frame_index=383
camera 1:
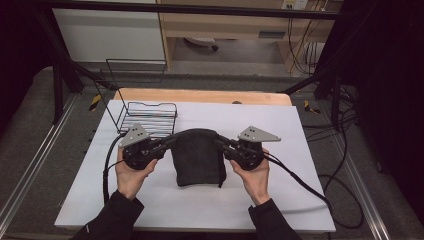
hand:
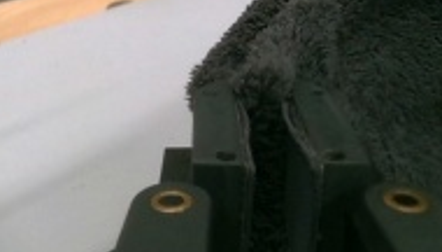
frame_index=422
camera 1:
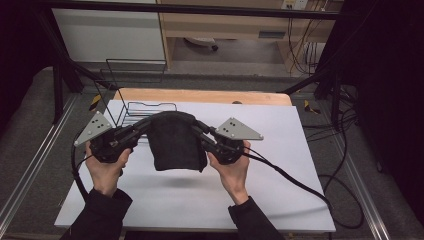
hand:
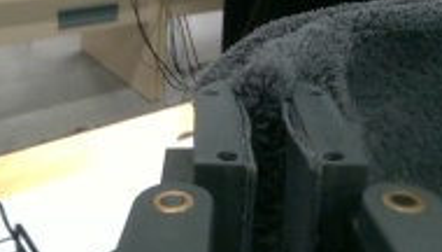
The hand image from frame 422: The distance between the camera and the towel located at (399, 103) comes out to 16.3 cm.
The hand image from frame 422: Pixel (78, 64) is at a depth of 212.2 cm.
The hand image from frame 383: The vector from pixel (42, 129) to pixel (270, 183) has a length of 29.2 cm.
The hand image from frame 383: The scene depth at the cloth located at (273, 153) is 9.3 cm.
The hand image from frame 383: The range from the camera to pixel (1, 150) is 33.4 cm.
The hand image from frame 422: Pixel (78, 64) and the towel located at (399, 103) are 208.6 cm apart.
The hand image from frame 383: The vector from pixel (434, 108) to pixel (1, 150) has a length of 27.5 cm.
